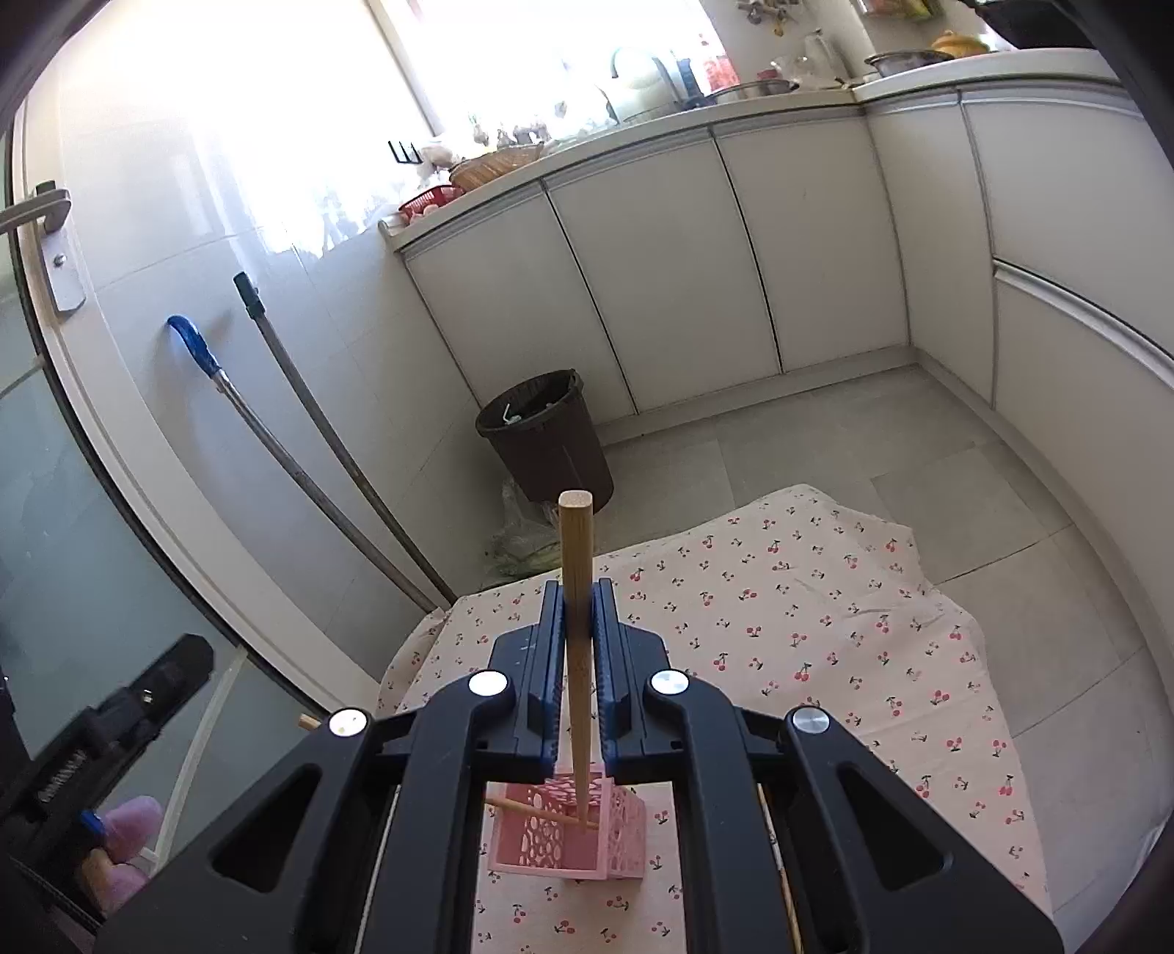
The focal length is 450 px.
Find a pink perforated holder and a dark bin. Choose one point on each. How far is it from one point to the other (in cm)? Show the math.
Pink perforated holder: pixel (527, 846), depth ≈ 22.9 cm
Dark bin: pixel (552, 452), depth ≈ 94.4 cm
Gap in the image plane ≈ 31.0 cm
Depth gap = 94.4 - 22.9 = 71.5 cm
Distance = √(gap in the image plane² + depth gap²) = √(31.0² + 71.5²) = 77.9 cm
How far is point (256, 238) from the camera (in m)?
0.544
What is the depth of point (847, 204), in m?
0.766
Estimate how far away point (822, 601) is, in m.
0.359
